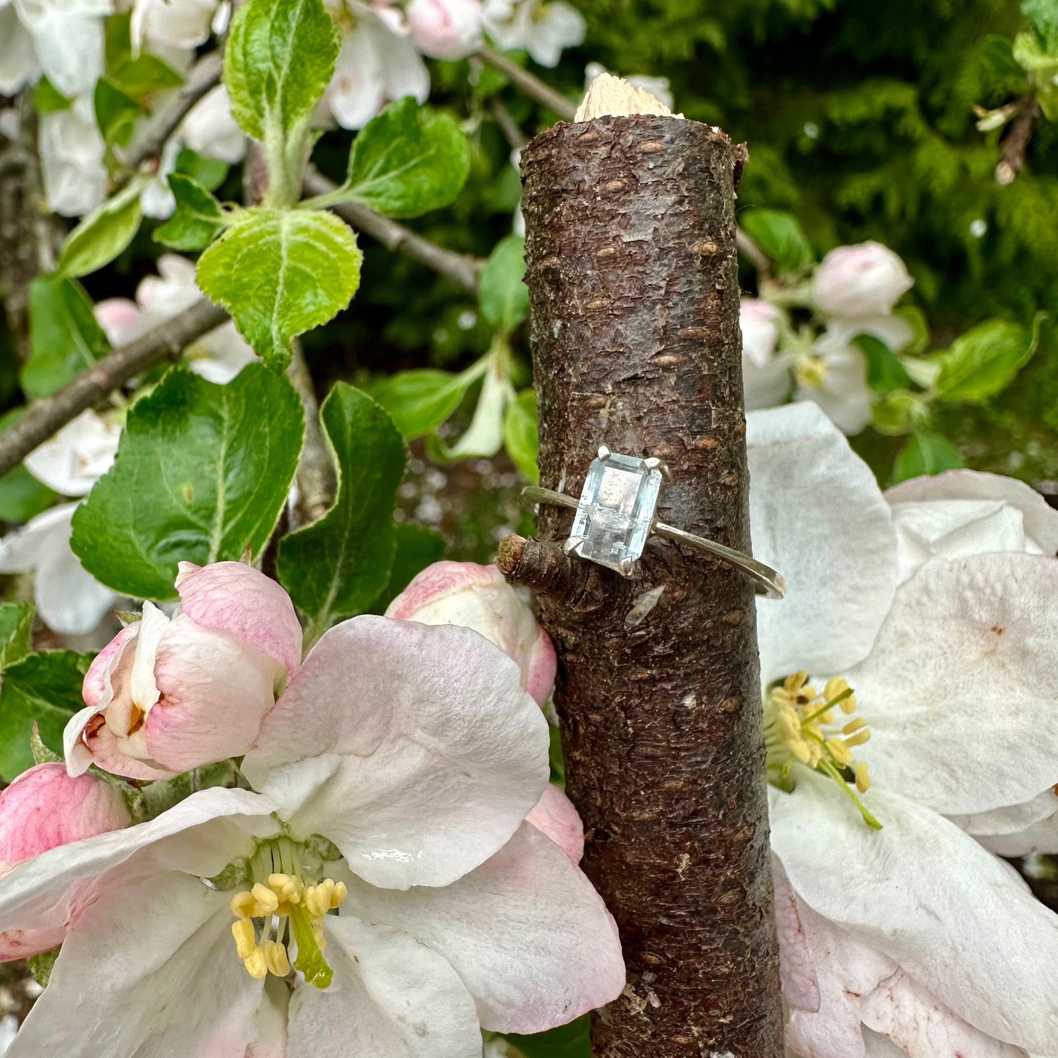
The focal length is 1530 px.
The pink flower bud at pixel (188, 676): how long? A rough figure will do. Reply in plain English.
Answer: About 2 cm.
Judging by the image, how wide do you think the blossom cluster at pixel (825, 333) is? A rough figure will do. Reply in plain English.
Answer: The blossom cluster at pixel (825, 333): about 3 cm.
Give an estimate of the overall length of the silver ring at pixel (636, 519). A rough figure will do. Reply in plain English.
Answer: Estimated 2 cm.
From where this photo was taken, how far away is the small twig at pixel (312, 448)? A rough figure will do. Reply in plain English.
Answer: Looks like 17 cm.
Say the depth of the silver ring at pixel (636, 519). A rough figure will do. Reply in plain English.
Answer: The camera is 11 cm from the silver ring at pixel (636, 519).
Jaw opening for the flower petal at pixel (405, 750)? A rough figure will do. Reply in plain English.
Answer: I'd put it at 2 cm.
